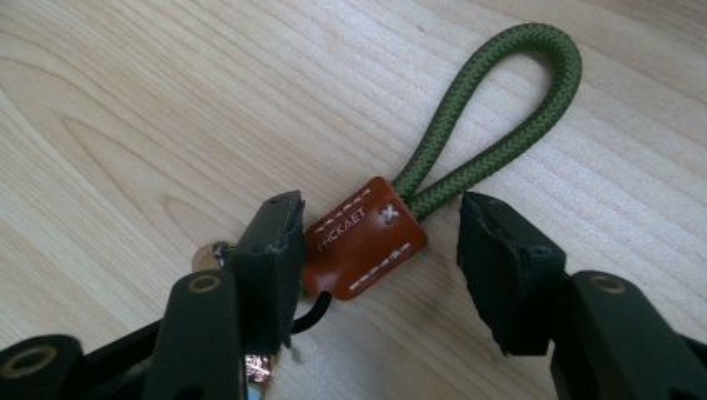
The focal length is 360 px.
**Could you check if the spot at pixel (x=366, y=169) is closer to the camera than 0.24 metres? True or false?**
True.

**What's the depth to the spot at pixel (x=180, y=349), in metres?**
Maybe 0.053 metres.

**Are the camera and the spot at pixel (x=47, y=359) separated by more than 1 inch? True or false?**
True.

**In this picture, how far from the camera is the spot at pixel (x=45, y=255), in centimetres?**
Its depth is about 13.4 centimetres.

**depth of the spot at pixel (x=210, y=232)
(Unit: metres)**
The spot at pixel (x=210, y=232) sits about 0.124 metres away.

